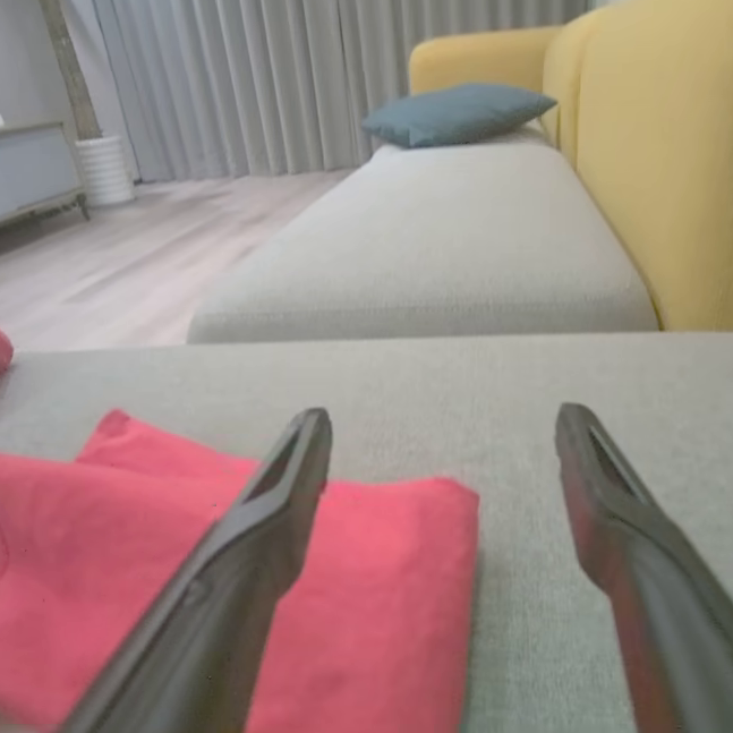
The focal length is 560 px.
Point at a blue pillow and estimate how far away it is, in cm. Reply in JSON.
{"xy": [461, 114], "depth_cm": 160.5}
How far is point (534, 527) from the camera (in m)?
0.24
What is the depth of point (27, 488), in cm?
21.5
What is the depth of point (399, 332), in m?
0.62
